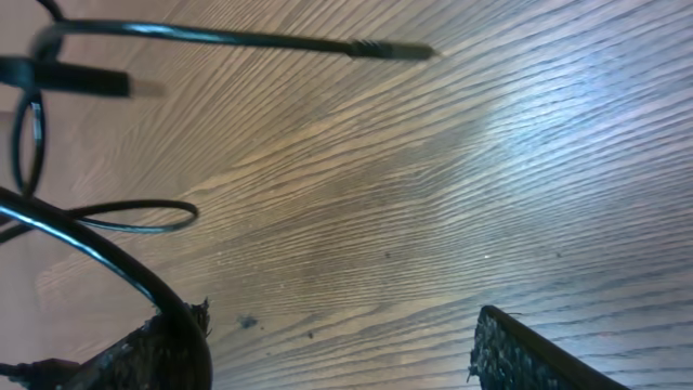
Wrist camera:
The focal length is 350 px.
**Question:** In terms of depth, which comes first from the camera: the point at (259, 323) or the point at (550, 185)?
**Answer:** point at (550, 185)

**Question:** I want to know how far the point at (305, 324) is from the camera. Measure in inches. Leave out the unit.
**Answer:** 12.8

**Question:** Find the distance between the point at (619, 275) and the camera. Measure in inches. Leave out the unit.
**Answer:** 7.5

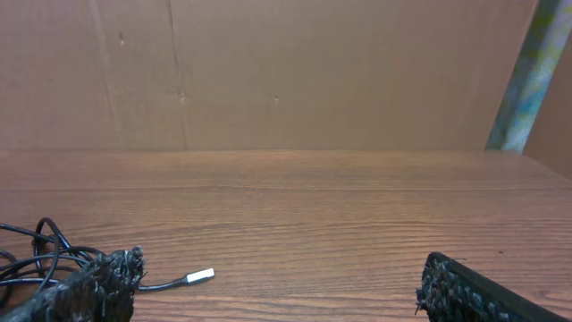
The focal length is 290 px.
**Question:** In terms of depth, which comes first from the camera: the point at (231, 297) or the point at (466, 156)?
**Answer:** point at (231, 297)

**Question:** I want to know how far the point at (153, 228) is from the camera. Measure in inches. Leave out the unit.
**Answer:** 15.5

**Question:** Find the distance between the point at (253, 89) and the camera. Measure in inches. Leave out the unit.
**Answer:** 23.0

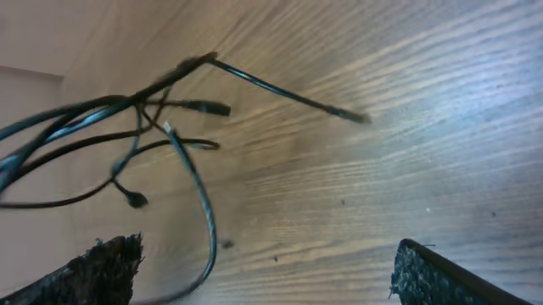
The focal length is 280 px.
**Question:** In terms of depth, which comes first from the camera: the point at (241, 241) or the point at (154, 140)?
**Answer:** point at (241, 241)

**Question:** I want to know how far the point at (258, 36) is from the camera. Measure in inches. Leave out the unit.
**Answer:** 13.0

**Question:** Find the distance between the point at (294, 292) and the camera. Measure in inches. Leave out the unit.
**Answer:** 12.2

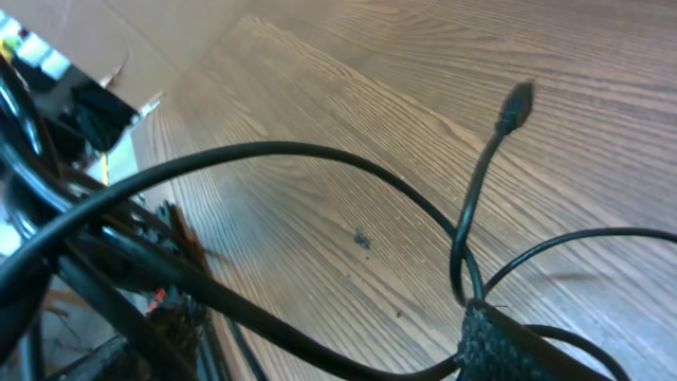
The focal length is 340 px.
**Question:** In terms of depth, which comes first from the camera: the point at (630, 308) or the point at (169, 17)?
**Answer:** point at (630, 308)

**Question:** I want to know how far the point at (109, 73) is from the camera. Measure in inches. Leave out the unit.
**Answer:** 31.4

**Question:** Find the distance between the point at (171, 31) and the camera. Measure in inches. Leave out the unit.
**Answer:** 32.2

